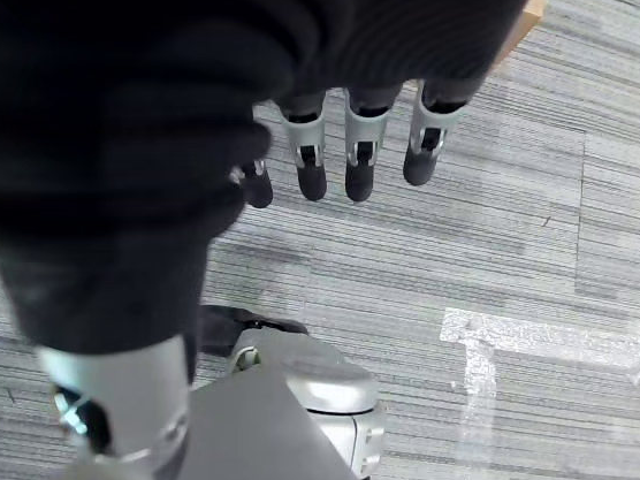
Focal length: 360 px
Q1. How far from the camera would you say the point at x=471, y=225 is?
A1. That's 594 mm.

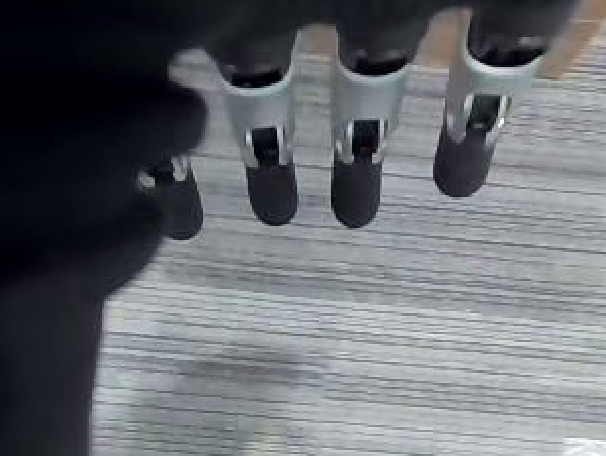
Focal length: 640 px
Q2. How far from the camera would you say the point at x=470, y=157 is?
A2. That's 198 mm.

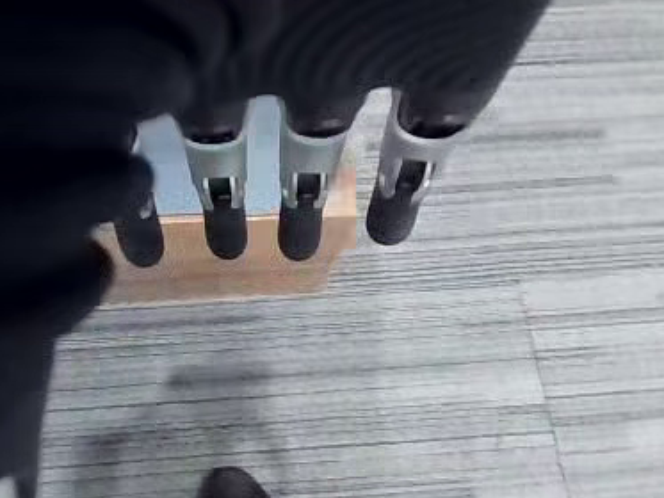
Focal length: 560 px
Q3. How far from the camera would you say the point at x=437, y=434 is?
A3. That's 611 mm.

